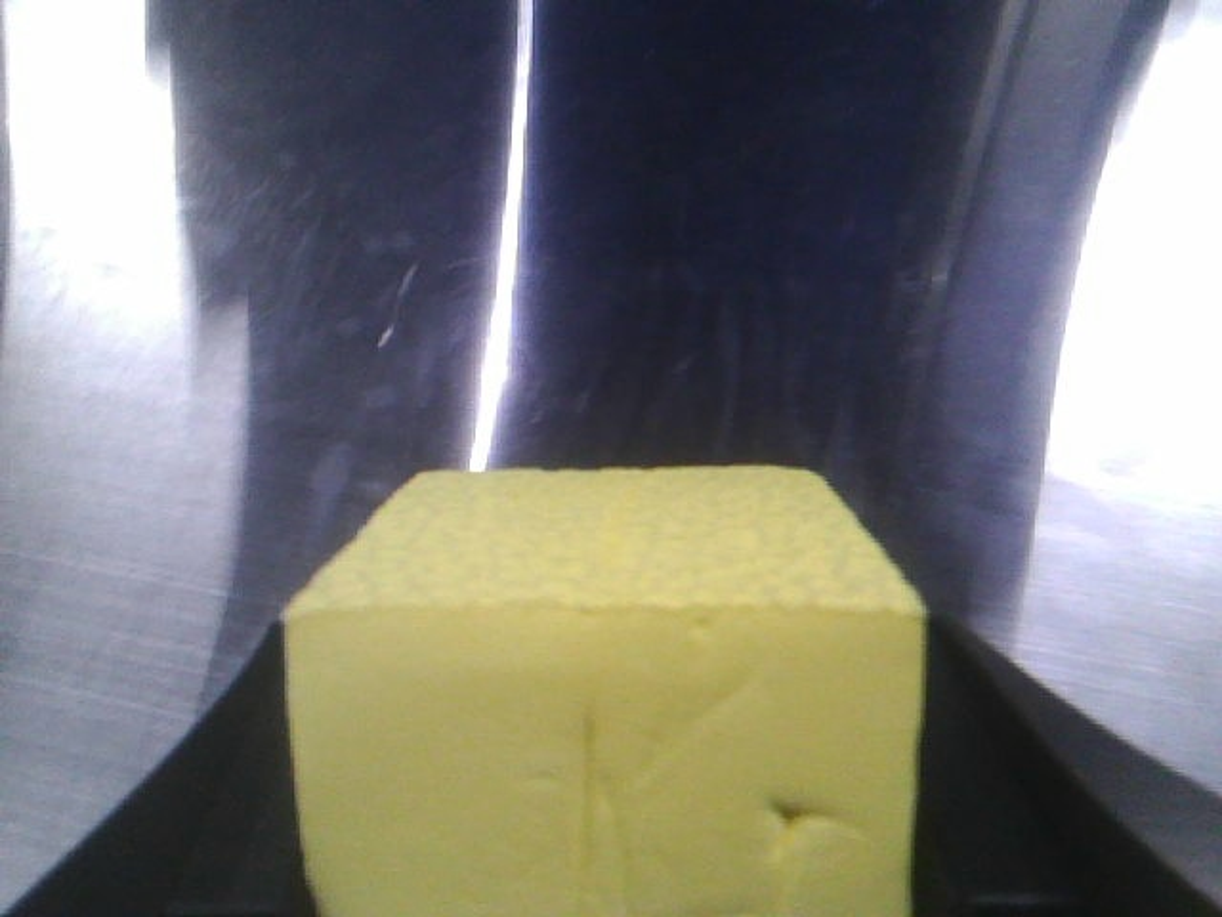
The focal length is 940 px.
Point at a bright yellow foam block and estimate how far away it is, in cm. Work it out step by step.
Position in the image: (587, 692)
Endpoints: (289, 691), (921, 691)
Apparent span = 921 - 289 = 632 px
True span ~ 5.2 cm
Distance = focal length * true span / apparent span = 940 * 5.2 / 632 = 7.7 cm
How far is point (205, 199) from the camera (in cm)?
26.3
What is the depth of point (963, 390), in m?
0.238
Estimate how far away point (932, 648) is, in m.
0.102
